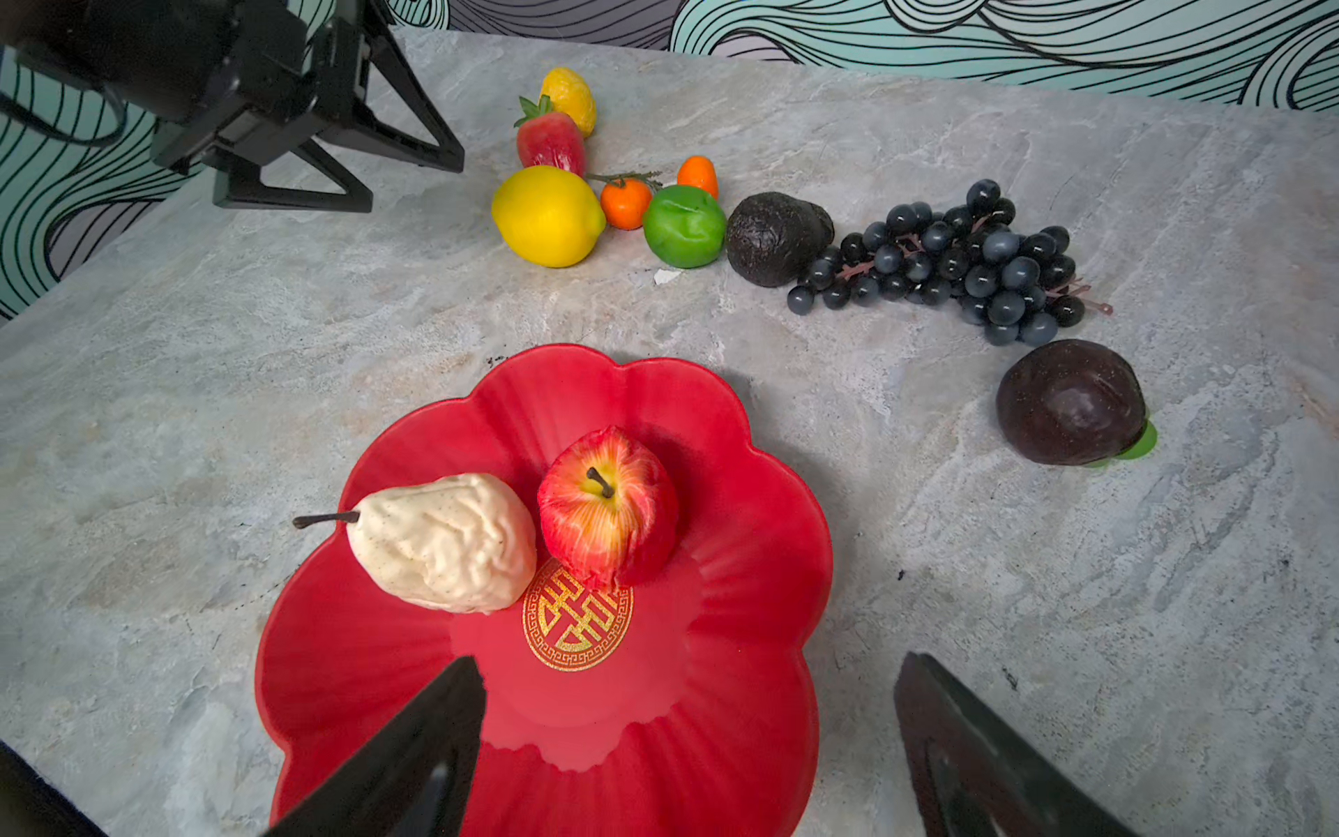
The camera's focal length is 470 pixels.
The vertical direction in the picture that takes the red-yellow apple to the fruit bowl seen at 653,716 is down.
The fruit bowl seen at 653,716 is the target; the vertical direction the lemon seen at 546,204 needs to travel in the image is down.
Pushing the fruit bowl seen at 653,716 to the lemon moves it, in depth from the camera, farther
